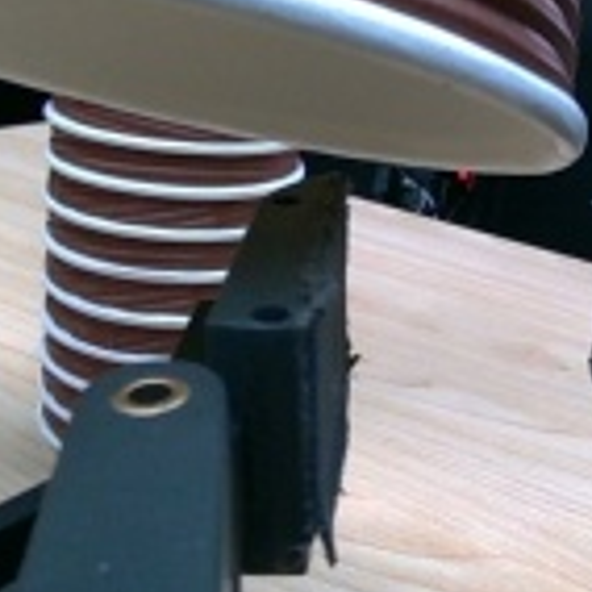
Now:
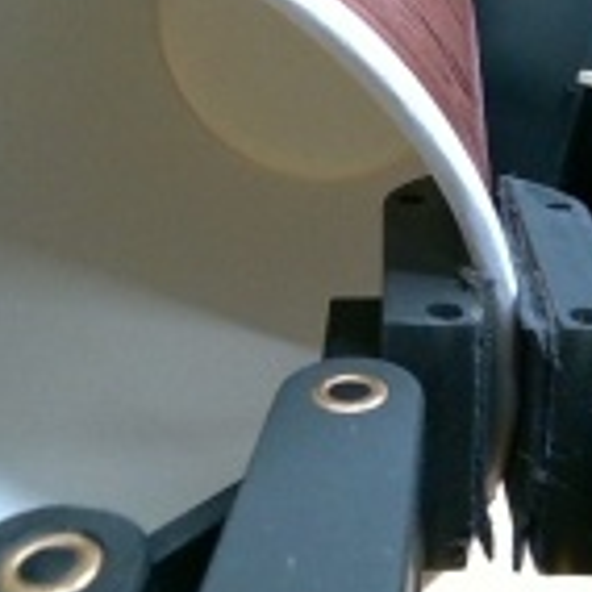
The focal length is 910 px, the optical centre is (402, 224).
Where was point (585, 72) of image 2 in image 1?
out of view
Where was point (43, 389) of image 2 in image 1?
hidden
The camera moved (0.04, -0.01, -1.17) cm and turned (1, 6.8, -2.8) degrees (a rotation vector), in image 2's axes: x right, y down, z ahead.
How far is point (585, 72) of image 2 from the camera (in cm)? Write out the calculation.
Same point in image 1: out of view, so can't triangulate
Estimated depth: about 157.6 cm
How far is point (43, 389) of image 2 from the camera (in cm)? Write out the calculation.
Same point in image 1: hidden, so can't triangulate
Estimated depth: about 16.3 cm
